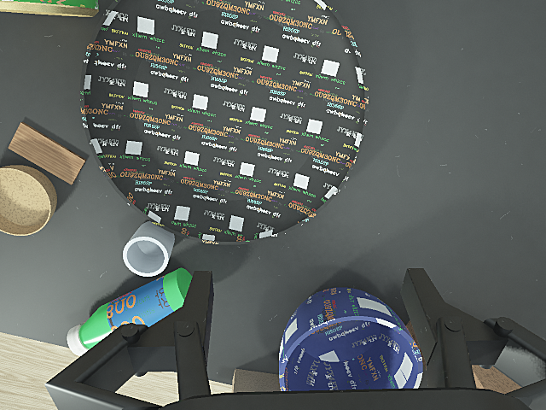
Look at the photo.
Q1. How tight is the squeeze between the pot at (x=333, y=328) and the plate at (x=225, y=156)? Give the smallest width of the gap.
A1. about 0.074 meters

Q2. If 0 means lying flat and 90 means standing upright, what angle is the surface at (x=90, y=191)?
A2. about 0 deg

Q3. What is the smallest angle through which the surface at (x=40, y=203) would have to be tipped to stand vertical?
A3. about 90 deg

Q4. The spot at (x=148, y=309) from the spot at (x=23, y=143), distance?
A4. about 0.187 meters

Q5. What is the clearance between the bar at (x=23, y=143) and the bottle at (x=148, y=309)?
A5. about 0.117 meters

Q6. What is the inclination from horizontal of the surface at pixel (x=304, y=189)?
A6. about 26 deg

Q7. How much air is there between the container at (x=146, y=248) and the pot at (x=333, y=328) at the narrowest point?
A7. about 0.130 meters

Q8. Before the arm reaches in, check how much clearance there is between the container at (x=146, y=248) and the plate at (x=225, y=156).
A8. about 0.006 meters

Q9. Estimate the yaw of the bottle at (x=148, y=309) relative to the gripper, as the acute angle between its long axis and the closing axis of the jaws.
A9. about 28 deg

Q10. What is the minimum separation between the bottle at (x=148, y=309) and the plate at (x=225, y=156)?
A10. about 0.039 meters

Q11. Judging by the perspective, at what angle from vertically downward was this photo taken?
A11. about 21 deg

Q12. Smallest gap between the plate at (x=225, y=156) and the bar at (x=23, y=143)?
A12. about 0.028 meters

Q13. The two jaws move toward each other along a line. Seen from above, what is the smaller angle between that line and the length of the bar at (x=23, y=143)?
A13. about 34 deg

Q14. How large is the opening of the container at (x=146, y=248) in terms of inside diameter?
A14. about 0.034 meters

